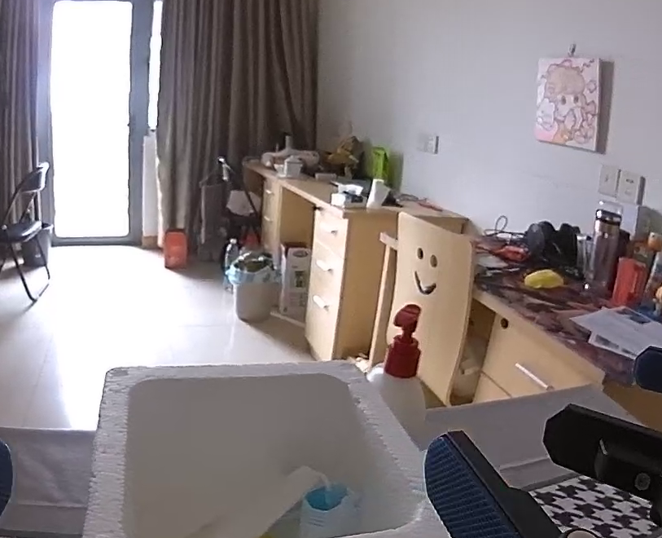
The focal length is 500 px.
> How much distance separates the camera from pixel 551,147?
From where the picture was taken, pixel 551,147 is about 159.1 centimetres away.
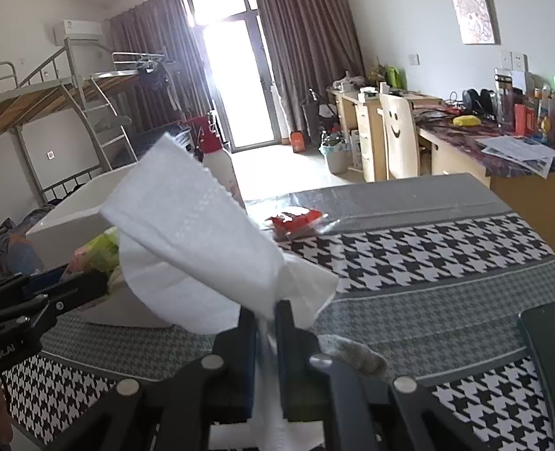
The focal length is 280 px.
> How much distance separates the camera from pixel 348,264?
From where the picture was taken, pixel 348,264 is about 33.0 centimetres away.
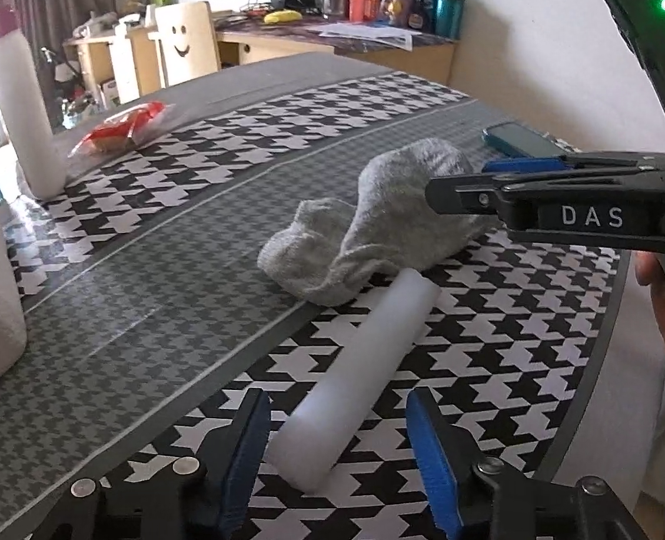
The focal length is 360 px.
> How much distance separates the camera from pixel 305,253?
From where the picture was taken, pixel 305,253 is about 16.4 centimetres away.
